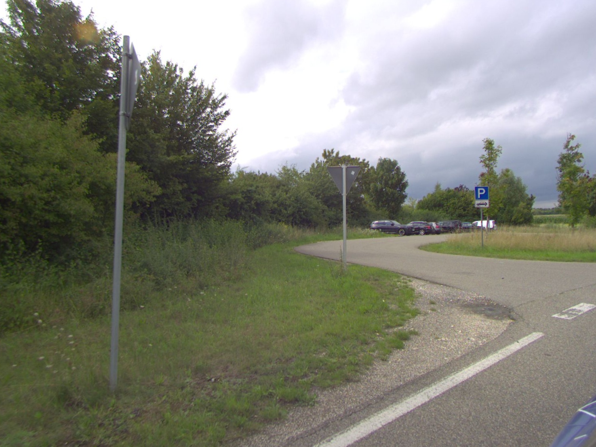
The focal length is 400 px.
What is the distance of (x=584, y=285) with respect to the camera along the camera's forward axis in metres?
8.61

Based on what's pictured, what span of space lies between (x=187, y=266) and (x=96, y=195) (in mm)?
2522

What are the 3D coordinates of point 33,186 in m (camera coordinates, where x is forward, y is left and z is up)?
(6.31, 4.37, 0.58)

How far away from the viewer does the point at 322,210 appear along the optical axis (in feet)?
139

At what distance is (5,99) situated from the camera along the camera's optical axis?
26.3ft

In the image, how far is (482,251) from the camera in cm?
1806

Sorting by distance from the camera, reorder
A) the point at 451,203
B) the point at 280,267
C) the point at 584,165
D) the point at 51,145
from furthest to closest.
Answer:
the point at 451,203 > the point at 584,165 > the point at 280,267 > the point at 51,145

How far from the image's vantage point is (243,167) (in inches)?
951

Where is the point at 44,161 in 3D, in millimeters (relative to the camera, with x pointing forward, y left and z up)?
(7148, 4749, 1115)

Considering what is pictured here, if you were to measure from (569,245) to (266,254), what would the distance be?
1267 cm

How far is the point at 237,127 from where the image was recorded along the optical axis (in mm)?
17121

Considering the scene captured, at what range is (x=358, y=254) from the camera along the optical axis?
657 inches

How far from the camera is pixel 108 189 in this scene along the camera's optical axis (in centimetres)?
889

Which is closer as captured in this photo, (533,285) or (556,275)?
(533,285)

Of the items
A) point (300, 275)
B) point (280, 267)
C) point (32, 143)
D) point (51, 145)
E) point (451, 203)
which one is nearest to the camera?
point (51, 145)

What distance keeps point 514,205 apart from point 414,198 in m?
16.9

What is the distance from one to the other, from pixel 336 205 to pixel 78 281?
39.2m

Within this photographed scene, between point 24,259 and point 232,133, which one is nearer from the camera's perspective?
point 24,259

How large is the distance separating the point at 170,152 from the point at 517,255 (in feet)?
44.8

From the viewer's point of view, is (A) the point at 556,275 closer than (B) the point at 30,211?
No

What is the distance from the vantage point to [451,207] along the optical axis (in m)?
73.4

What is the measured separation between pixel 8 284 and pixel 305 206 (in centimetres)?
2750

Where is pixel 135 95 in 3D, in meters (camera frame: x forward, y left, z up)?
(3.47, 1.46, 1.10)
